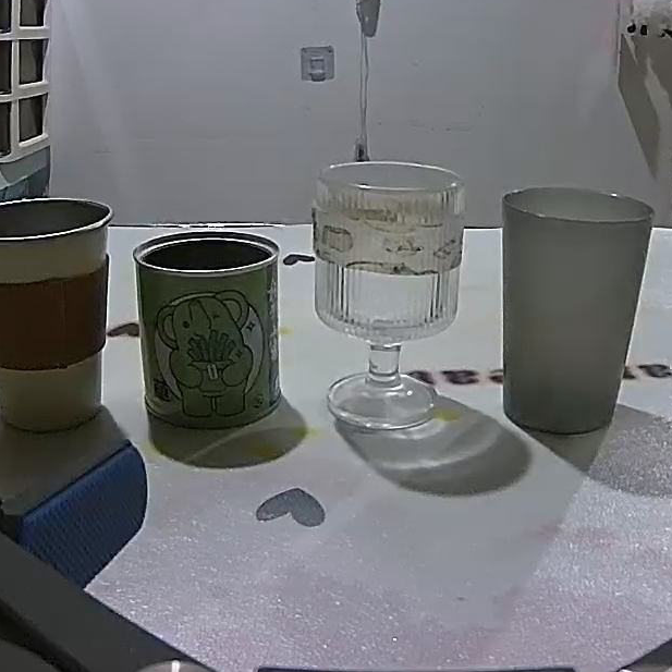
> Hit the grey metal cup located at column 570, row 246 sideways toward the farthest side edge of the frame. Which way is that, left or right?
left
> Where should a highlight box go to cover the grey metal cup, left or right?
right
